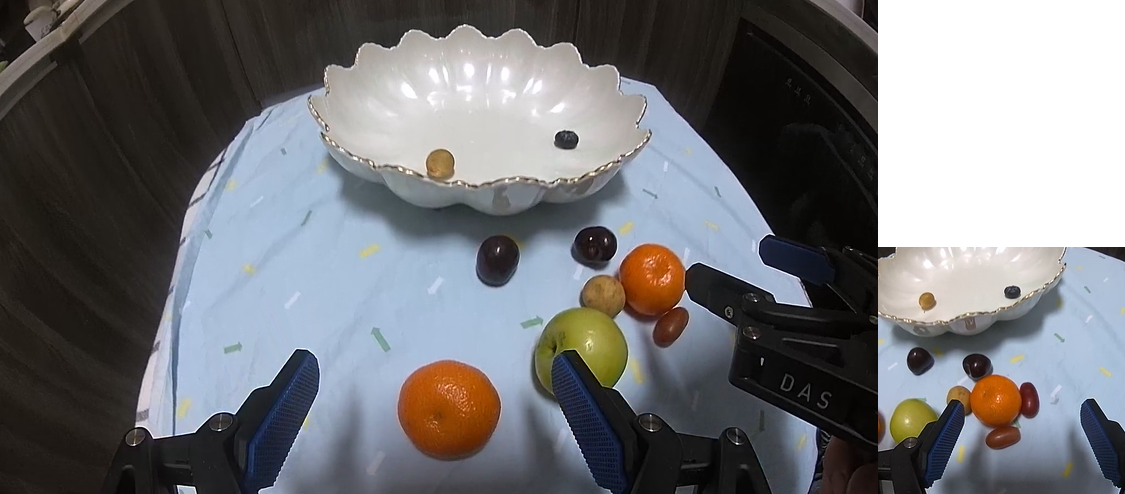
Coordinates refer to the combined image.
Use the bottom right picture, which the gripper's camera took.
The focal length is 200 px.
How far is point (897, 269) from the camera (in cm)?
26.5
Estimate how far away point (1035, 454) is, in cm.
15.9
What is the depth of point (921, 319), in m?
0.241
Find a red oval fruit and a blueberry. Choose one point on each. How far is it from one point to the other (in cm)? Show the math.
Red oval fruit: at (1029, 399), depth ~ 17.6 cm
Blueberry: at (1012, 292), depth ~ 25.9 cm
Offset across the image ~ 12.2 cm
Depth offset = 25.9 - 17.6 = 8.3 cm
Straight-line distance = sqrt(offset across the image**2 + depth offset**2) = sqrt(12.2**2 + 8.3**2) = 14.8 cm
